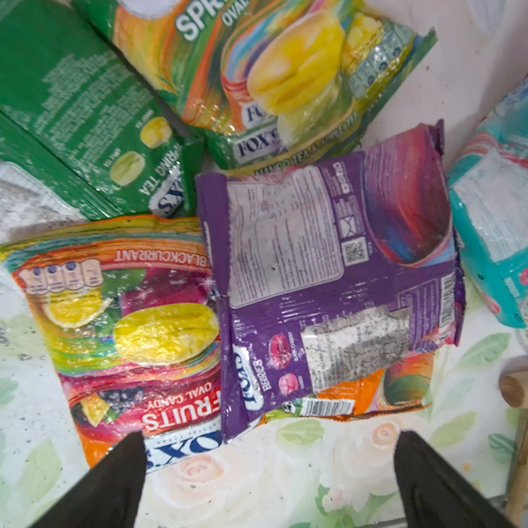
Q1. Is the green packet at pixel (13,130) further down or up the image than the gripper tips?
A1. up

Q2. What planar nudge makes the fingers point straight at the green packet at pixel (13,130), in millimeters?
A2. left by 115, up by 83

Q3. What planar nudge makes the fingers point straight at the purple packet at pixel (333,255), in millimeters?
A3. right by 29, up by 31

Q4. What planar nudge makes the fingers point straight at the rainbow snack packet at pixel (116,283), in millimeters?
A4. left by 74, up by 23

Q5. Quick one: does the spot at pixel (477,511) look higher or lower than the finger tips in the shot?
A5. lower

